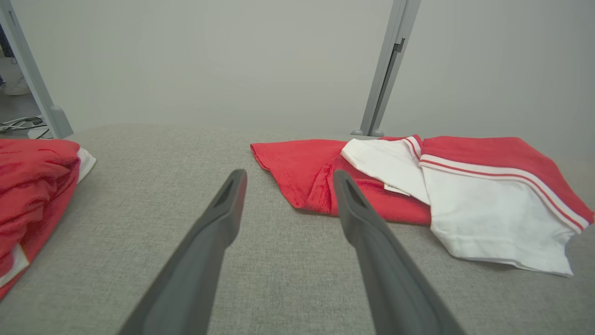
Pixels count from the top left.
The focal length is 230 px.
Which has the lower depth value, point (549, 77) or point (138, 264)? Point (138, 264) is nearer.
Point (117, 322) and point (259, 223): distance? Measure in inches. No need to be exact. Approximately 5 in.
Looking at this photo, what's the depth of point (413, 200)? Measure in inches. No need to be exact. It's 9 in away.
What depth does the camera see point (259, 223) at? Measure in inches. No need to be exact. Maybe 8 in.
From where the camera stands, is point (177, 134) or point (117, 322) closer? That would be point (117, 322).
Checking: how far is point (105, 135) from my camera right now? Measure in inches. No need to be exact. I'd estimate 14 in.
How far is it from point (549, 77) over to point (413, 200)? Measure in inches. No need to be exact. Best guess: 30 in.
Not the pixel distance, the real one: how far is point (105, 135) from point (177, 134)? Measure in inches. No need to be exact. About 5 in, straight-line.
